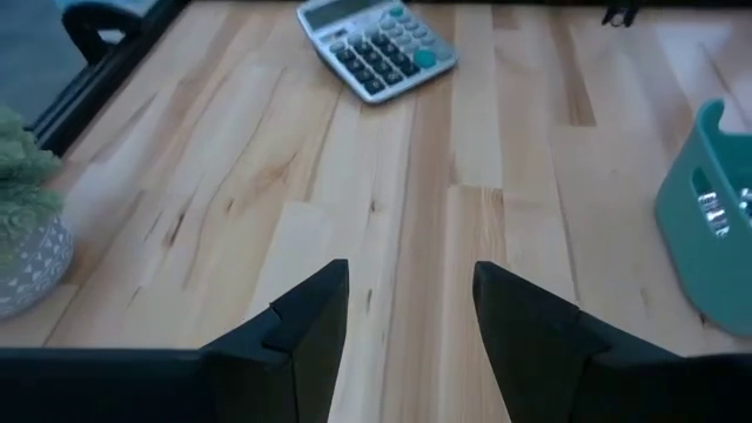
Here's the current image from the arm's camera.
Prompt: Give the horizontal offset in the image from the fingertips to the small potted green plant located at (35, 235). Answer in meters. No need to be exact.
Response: About 0.23 meters to the left, I think.

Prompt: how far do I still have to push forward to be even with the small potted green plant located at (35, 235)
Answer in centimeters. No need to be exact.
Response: Roughly 13 centimeters.

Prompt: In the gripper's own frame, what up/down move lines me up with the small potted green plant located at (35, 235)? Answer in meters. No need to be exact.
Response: Move the gripper 0.04 meters down.

